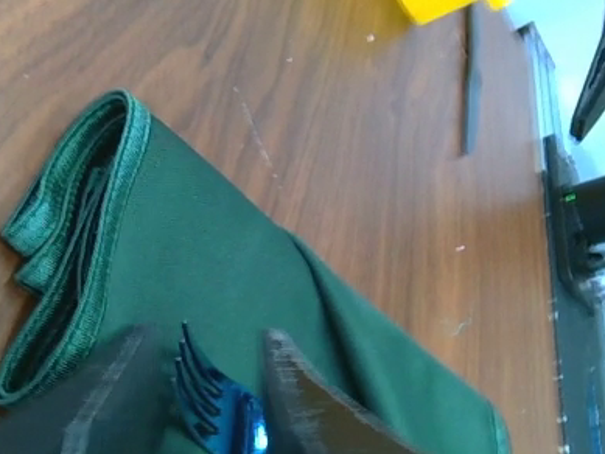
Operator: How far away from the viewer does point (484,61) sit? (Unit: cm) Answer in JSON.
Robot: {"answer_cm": 57.4}
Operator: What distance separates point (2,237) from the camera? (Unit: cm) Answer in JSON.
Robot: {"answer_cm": 14.2}
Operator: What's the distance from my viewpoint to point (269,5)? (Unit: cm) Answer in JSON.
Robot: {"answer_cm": 28.4}
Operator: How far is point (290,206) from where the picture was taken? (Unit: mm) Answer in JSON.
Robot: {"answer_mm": 249}
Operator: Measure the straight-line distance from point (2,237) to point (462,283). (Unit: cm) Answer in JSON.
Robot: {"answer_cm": 29.1}
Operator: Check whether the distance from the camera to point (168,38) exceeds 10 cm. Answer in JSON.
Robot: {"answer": true}
